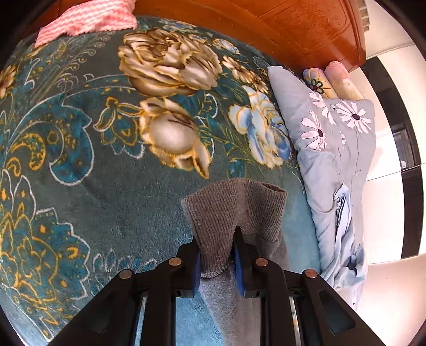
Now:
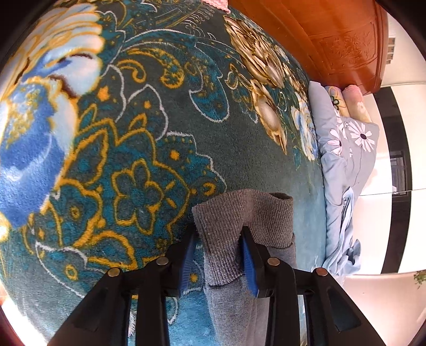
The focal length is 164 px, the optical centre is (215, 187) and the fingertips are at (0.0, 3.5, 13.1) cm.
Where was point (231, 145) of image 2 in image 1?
[95, 202]
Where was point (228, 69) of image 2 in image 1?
[103, 107]
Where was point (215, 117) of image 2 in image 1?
[74, 180]
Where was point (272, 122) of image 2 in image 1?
[178, 142]
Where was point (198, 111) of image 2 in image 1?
[57, 181]
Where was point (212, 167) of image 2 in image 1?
[72, 232]
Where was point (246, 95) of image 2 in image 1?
[128, 126]
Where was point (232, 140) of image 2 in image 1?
[96, 196]
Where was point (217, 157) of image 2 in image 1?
[77, 221]
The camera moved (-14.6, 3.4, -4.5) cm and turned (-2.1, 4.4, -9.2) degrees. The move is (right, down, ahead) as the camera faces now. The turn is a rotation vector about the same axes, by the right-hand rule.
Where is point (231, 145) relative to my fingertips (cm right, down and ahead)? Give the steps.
Match in image 1: (95, 202)
Lens distortion: too large to triangulate
Depth by eye ≈ 16.4 cm
Right of the camera = (x - centre x) × depth / focal length = (231 - 215) × 16.4 / 164 = 1.6 cm
Down from the camera = (y - centre y) × depth / focal length = (145 - 187) × 16.4 / 164 = -4.2 cm
From the fingertips = (right, down, depth) - fingertips = (1.6, -4.2, 16.4) - (0.0, 3.5, 13.1) = (1.6, -7.7, 3.3) cm
Would closing now pinch that exact spot? no
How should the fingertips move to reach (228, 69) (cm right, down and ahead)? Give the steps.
Match in image 1: (103, 107)
Lens distortion: too large to triangulate
Depth by eye ≈ 17.7 cm
Right of the camera ≈ 1.7 cm
Down from the camera ≈ -15.7 cm
From the fingertips = (right, down, depth) - fingertips = (1.7, -15.7, 17.7) - (0.0, 3.5, 13.1) = (1.7, -19.2, 4.6) cm
Would closing now pinch that exact spot? no
